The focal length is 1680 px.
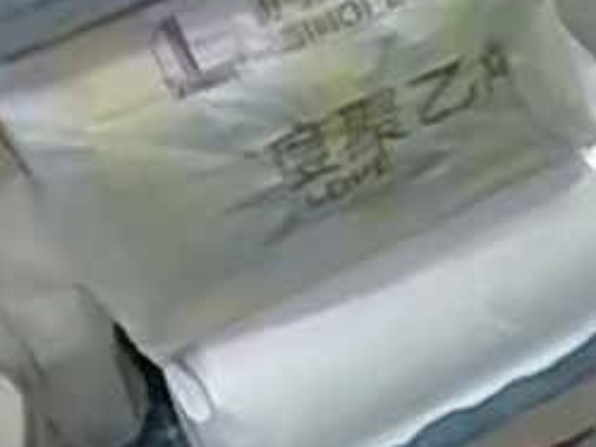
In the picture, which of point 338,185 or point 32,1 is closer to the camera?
point 32,1

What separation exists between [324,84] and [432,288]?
0.557 ft

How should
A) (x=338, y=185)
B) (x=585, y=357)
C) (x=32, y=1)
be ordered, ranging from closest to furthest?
(x=32, y=1) < (x=338, y=185) < (x=585, y=357)

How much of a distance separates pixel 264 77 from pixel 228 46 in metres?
0.025

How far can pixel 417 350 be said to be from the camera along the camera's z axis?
3.358 ft

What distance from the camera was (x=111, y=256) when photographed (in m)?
0.953

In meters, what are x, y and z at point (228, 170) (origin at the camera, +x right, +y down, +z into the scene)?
(-0.037, -0.028, 0.911)

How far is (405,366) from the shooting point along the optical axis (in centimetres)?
102.2

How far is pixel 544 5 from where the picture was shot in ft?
3.140

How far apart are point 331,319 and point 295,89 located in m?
0.165

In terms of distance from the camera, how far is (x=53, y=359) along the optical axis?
1.257m

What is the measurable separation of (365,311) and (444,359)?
0.196ft

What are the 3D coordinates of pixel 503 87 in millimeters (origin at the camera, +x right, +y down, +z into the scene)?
(119, -79, 966)

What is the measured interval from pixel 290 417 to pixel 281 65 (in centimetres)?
22.0

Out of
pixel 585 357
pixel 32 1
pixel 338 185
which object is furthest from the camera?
pixel 585 357

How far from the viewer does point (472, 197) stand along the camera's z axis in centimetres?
100.1

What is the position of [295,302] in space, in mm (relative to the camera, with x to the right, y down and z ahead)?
(-1, 47, 1003)

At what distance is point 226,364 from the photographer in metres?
1.003

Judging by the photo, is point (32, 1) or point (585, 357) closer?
point (32, 1)

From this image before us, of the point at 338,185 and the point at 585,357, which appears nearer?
the point at 338,185

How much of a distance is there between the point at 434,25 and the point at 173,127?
160mm

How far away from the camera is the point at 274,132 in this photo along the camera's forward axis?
0.908m

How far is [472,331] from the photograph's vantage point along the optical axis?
103.0 cm
